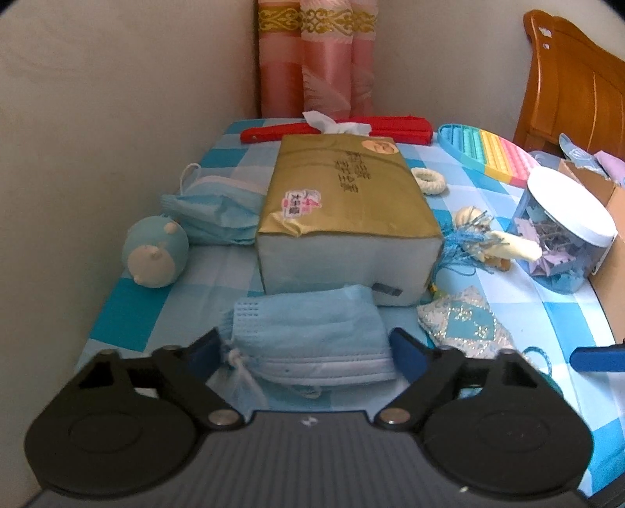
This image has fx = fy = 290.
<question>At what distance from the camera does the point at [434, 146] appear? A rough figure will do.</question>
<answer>15 inches</answer>
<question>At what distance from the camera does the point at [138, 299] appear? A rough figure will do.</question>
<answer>7 inches</answer>
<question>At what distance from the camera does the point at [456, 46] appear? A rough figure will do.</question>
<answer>30 inches</answer>
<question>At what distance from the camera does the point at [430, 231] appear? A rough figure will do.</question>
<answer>5 inches</answer>
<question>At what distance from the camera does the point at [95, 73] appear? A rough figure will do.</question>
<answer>5 inches</answer>
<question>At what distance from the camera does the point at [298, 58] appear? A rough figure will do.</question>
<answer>18 inches</answer>
